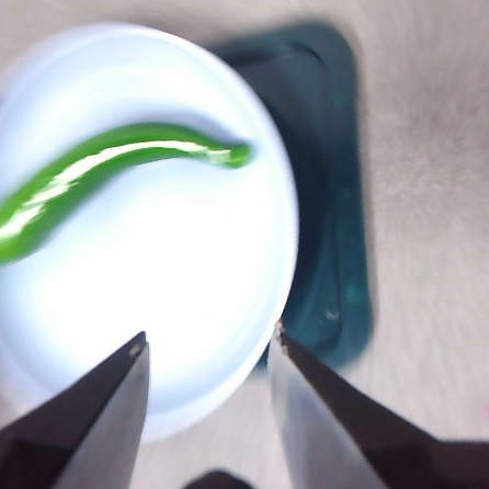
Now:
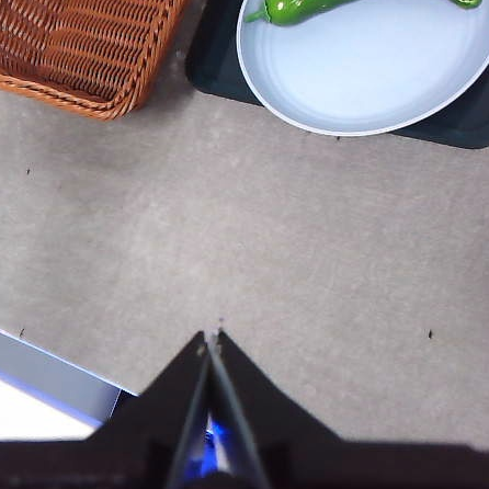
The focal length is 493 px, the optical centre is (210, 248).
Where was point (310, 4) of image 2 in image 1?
[29, 234]
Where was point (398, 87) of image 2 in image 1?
[195, 311]
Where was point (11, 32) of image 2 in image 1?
out of view
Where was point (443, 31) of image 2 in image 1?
[221, 207]
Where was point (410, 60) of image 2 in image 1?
[196, 265]
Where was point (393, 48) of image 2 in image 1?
[167, 251]
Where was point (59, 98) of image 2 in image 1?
out of view
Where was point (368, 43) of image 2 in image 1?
[134, 251]
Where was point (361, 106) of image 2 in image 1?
[160, 354]
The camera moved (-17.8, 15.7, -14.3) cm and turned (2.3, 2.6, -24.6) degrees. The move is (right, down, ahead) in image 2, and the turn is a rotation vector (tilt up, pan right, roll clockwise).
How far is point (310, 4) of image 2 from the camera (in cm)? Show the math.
Same point in image 1: (29, 234)
Lens distortion: small
Corrected for the turn = (29, 234) rotated by (-2.3, -2.6, 24.6) degrees = (23, 173)
Shift in x = 23 - 310 = -287 px
Pixels from centre = 23 - 210 = -187 px
Depth = (focal length * move right - pixels from centre * move ahead) / shift = (493 * (-17.8) - (-187) * (-14.3)) / (-287) = (-8775.4 - 2674.1) / (-287) = -11449.5 / (-287) = 39.9 cm
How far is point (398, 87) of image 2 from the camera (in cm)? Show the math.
Same point in image 1: (195, 311)
Lens distortion: small
Corrected for the turn = (195, 311) rotated by (-2.3, -2.6, 24.6) degrees = (144, 314)
Shift in x = 144 - 398 = -254 px
Pixels from centre = 144 - 210 = -66 px
Depth = (focal length * move right - pixels from centre * move ahead) / shift = (493 * (-17.8) - (-66) * (-14.3)) / (-254) = (-8775.4 - 943.8) / (-254) = -9719.2 / (-254) = 38.3 cm
